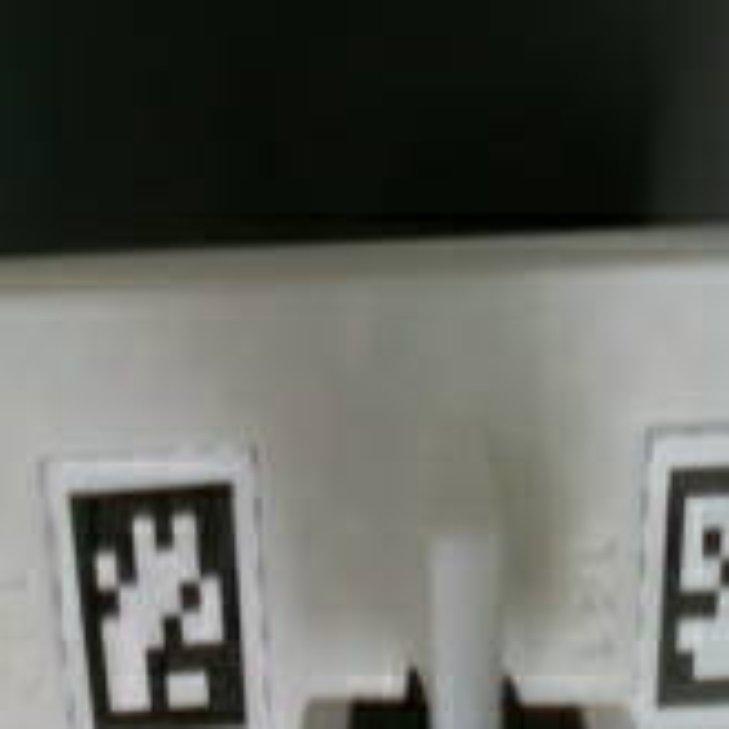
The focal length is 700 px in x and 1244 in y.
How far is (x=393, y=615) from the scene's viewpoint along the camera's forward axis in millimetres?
120

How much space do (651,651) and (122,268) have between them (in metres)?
0.10

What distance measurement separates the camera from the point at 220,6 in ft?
0.51

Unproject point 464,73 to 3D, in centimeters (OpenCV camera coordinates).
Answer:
(2.2, -3.6, 15.2)

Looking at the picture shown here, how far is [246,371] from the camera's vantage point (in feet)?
0.37

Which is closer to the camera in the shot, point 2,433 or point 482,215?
point 2,433

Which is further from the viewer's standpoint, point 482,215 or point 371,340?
point 482,215

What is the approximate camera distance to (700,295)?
0.11 meters

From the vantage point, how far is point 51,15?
15.7 cm

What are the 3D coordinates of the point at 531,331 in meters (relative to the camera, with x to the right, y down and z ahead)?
(0.026, -0.003, 0.109)

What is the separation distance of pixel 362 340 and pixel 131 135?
0.248 feet

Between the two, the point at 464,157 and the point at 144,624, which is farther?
the point at 464,157

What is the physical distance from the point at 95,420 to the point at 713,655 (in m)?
0.11

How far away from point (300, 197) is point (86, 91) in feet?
0.15

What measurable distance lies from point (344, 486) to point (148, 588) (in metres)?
0.04

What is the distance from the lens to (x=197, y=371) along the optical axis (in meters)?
0.11

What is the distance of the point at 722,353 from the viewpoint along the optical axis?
108 millimetres

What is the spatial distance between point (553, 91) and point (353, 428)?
0.07 meters

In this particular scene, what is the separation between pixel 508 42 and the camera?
15.0 centimetres

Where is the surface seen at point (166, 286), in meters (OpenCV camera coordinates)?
(-0.031, -0.007, 0.113)

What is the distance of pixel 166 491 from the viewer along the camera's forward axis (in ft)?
0.39
